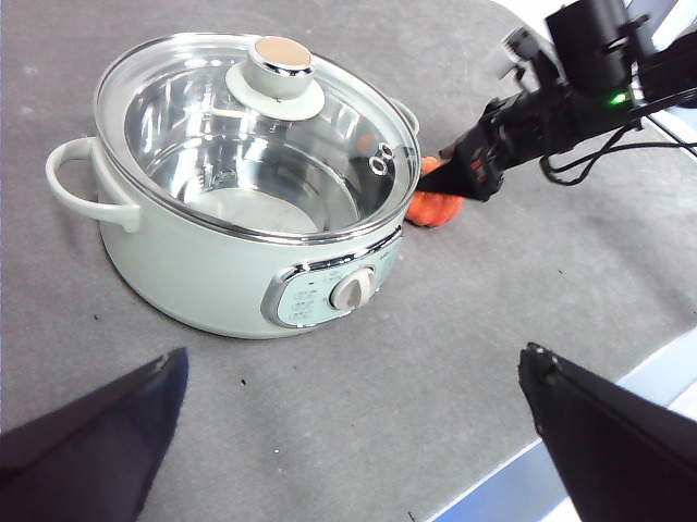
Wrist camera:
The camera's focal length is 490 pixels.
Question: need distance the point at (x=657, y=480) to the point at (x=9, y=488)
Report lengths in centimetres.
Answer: 10 centimetres.

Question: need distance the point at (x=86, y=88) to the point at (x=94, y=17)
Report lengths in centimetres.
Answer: 16 centimetres.

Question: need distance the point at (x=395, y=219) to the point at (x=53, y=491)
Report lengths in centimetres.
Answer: 30 centimetres.

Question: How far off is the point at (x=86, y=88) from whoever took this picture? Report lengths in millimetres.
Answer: 551 millimetres.

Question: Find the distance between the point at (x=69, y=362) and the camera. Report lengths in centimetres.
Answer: 36 centimetres.

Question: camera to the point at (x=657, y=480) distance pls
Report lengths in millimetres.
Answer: 84 millimetres.

